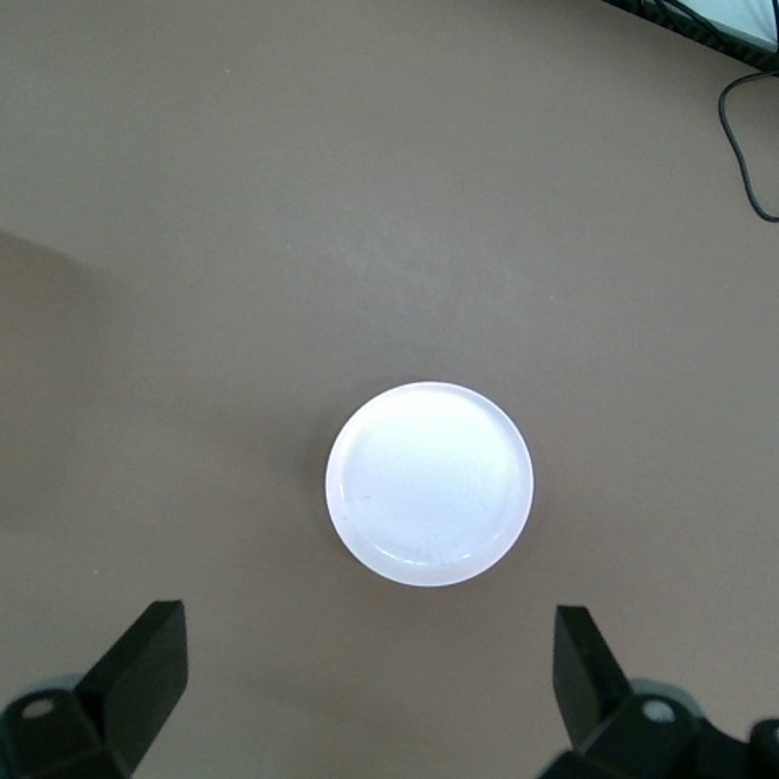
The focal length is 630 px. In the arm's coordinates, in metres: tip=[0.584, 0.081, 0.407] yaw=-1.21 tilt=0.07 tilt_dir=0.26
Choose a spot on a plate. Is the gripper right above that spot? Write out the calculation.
Plate: pixel (430, 469)
Going straight down, the gripper lands at: (399, 438)
Error right in the image ≈ 0.028 m
Error up in the image ≈ -0.030 m
Image right, in the arm's axes = (cos(yaw), sin(yaw)) = (cos(-1.21), sin(-1.21)) = (0.353, -0.936)
Image up, in the arm's axes = (-sin(yaw), cos(yaw)) = (0.936, 0.353)
Move = error right × image right + error up × image up = 0.028 × (0.353, -0.936) + (-0.030) × (0.936, 0.353) = (-0.018, -0.037) m
New position = tip + move = (0.584, 0.081) + (-0.018, -0.037) = (0.566, 0.044) m
Length of the move = √((-0.018)² + (-0.037)²) = 0.041 m
Lined up (within 0.02 m)? 0.041 ≥ 0.02, so no
